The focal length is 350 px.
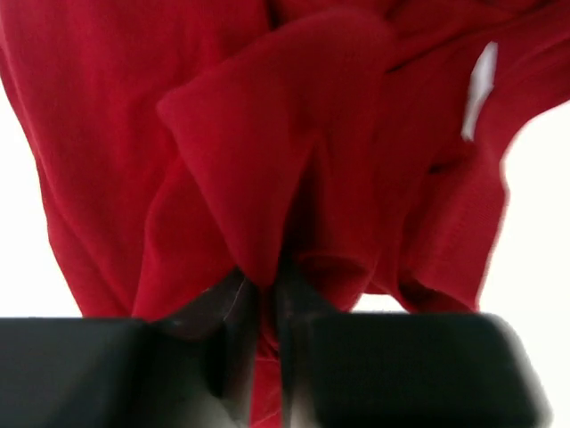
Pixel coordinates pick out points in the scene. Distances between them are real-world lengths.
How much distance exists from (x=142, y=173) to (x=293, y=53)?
73 mm

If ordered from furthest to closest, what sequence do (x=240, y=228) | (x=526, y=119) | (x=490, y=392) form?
(x=526, y=119), (x=240, y=228), (x=490, y=392)

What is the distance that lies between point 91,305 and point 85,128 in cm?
7.5

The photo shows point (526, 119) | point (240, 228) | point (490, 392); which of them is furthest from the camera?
point (526, 119)

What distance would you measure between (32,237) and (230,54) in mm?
169

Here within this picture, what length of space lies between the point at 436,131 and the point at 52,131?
15.0cm

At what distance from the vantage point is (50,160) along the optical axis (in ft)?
0.432

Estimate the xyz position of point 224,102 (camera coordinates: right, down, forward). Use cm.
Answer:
(-1.9, -3.9, 11.5)

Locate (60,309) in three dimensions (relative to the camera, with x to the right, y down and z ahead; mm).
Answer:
(-139, 57, 216)

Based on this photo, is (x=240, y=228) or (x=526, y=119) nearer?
(x=240, y=228)

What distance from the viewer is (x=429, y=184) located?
144mm

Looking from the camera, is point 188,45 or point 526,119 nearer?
point 188,45

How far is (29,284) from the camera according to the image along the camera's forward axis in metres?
0.214

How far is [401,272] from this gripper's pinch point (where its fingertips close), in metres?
0.058

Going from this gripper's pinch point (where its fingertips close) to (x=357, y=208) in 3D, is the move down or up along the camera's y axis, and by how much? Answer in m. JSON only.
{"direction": "up", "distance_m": 0.021}

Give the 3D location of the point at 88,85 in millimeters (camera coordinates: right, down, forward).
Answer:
(-72, -50, 128)

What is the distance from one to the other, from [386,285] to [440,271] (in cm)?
2.3

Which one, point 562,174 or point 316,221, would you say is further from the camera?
point 562,174

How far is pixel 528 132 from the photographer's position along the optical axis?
0.534 feet

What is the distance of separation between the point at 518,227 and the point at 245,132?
148 millimetres

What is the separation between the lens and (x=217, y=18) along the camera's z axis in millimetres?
121

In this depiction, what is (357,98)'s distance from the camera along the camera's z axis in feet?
0.417

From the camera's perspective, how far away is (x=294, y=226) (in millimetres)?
132

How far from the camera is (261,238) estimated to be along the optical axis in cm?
11.8

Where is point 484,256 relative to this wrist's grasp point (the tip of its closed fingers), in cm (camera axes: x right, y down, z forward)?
(9.4, -0.1, 0.0)

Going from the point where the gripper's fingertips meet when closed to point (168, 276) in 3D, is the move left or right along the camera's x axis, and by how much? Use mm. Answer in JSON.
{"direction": "left", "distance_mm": 38}

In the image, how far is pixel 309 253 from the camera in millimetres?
132
